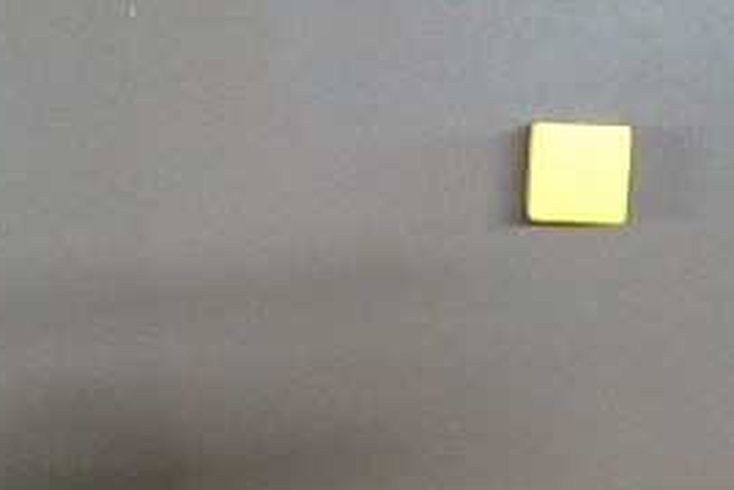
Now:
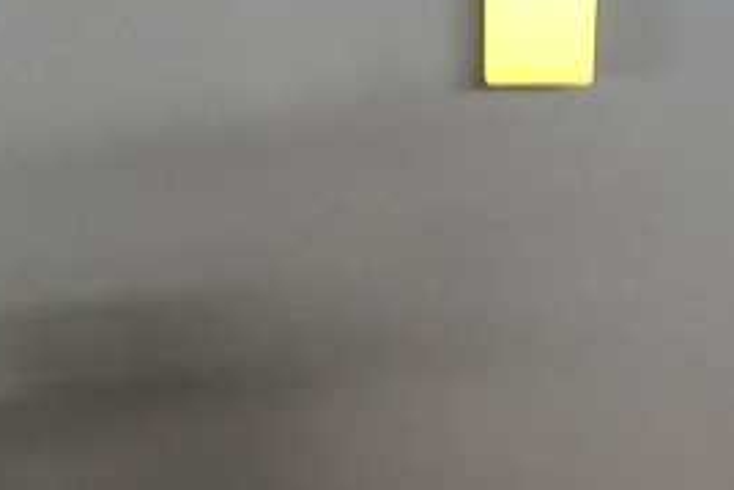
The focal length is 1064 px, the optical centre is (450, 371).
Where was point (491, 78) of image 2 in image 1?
[533, 215]
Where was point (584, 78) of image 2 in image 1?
[618, 218]
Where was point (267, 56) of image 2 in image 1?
[330, 187]
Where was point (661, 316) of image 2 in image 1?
[678, 438]
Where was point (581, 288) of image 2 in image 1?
[606, 409]
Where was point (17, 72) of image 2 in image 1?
[104, 191]
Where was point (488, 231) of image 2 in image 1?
[522, 353]
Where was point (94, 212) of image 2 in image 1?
[160, 320]
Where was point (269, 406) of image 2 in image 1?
out of view
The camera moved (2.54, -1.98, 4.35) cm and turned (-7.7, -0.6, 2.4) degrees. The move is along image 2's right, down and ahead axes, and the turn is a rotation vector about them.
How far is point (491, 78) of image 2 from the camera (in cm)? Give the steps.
In image 1: (533, 215)
Lens distortion: small
With the camera's turn undone = (533, 215) rotated by (7.7, 0.6, -2.4) degrees = (537, 61)
Parallax in x = 537 - 491 = 46 px
Pixels from centre = 537 - 450 = 87 px
Depth = (focal length * move right - pixels from centre * move ahead) / parallax = (1064 * 2.54 - 87 * 4.35) / 46 = (2702.56 - 378.45) / 46 = 2324.11 / 46 = 50.5 cm
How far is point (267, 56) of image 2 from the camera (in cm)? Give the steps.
In image 1: (330, 187)
Lens distortion: small
With the camera's turn undone = (330, 187) rotated by (7.7, 0.6, -2.4) degrees = (327, 41)
Parallax in x = 327 - 267 = 60 px
Pixels from centre = 327 - 450 = -123 px
Depth = (focal length * move right - pixels from centre * move ahead) / parallax = (1064 * 2.54 - (-123) * 4.35) / 60 = (2702.56 - (-535.05)) / 60 = 3237.61 / 60 = 54.0 cm
